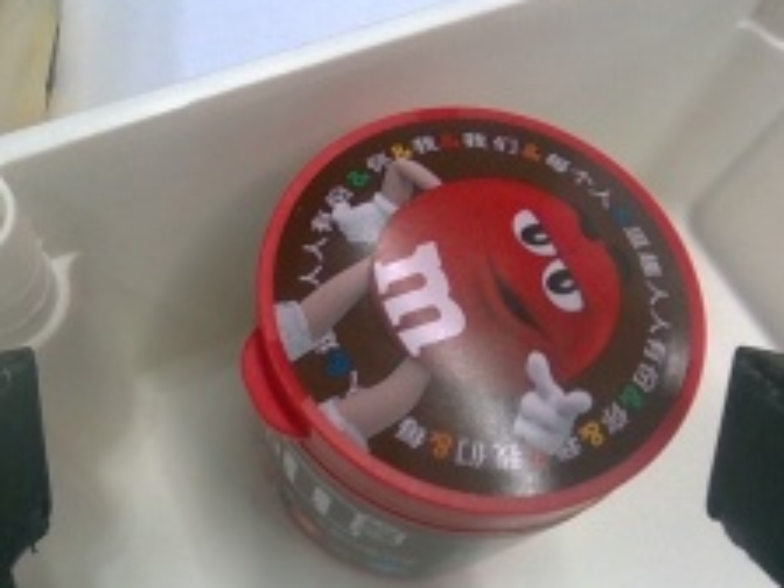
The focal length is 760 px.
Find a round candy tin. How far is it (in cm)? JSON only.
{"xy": [477, 344], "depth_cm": 10.2}
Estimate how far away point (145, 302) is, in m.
0.149
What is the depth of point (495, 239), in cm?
10.8
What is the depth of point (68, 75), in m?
0.211
